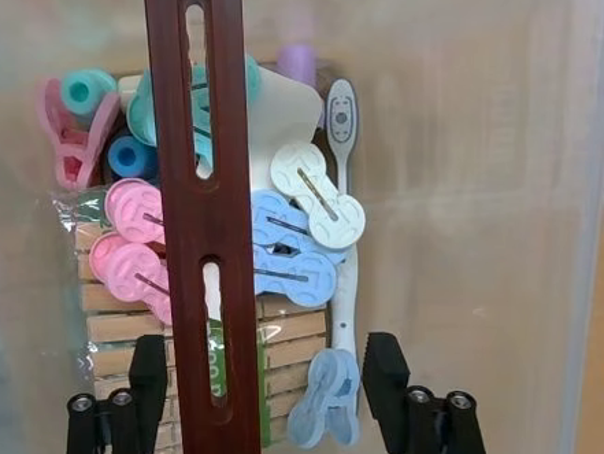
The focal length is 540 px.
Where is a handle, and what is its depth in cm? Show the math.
Location: (219, 174)
Opposite edges: (163, 223), (249, 216)
Apparent size = √((249 − 163)² + (223 − 216)²) = 86 px
True size ≈ 2.0 cm
Distance from the camera = focal length × true size / apparent size = 540 × 2.0 / 86 = 12.6 cm
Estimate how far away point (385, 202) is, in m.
0.284
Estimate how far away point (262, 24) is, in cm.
25.8
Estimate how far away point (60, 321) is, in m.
0.294
